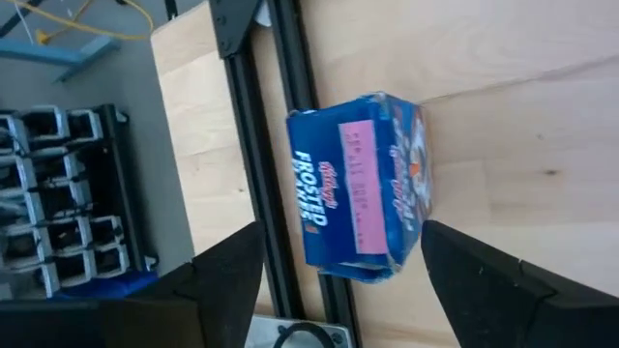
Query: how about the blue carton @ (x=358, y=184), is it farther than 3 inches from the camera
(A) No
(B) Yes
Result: B
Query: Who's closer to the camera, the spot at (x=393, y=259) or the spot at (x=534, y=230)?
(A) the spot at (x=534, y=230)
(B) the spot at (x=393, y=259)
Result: B
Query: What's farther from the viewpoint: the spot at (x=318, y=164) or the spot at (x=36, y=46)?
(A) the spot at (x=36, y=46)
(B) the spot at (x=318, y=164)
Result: A
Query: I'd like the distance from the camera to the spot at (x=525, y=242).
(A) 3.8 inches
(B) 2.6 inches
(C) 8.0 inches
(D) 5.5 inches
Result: C
